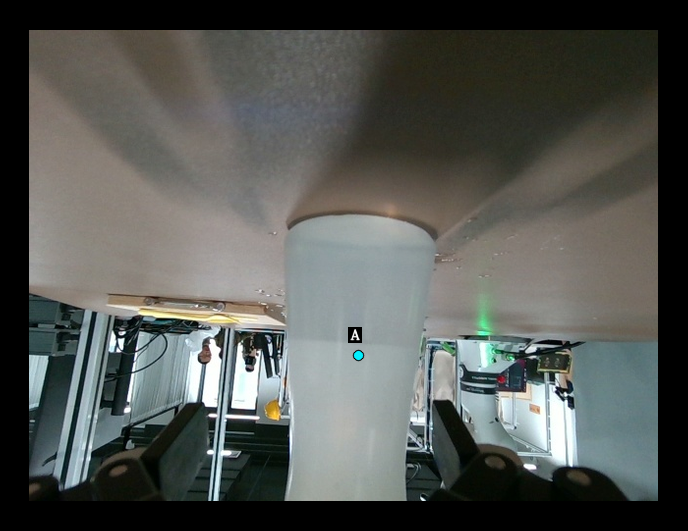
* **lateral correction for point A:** Right
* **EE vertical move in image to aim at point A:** Up
